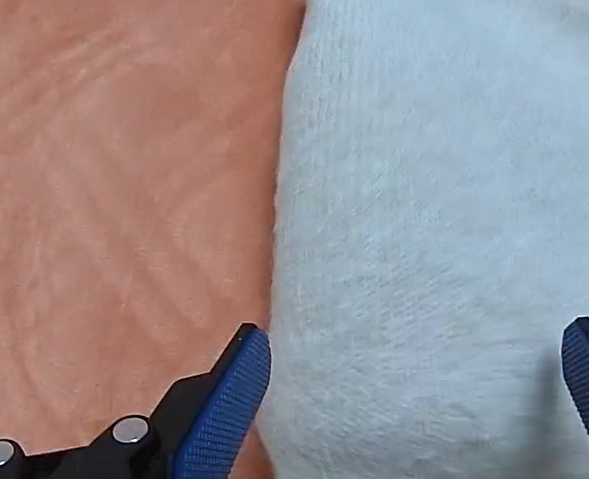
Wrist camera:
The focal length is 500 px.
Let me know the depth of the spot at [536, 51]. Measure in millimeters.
199 millimeters.
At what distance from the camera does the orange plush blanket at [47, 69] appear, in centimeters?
24.5 centimeters.
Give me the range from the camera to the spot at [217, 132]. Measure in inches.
9.2 inches.
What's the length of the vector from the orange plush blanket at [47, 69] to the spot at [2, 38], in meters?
0.050 meters.
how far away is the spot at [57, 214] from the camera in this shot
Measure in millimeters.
217 millimeters.
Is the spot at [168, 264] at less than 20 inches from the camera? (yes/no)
Yes.
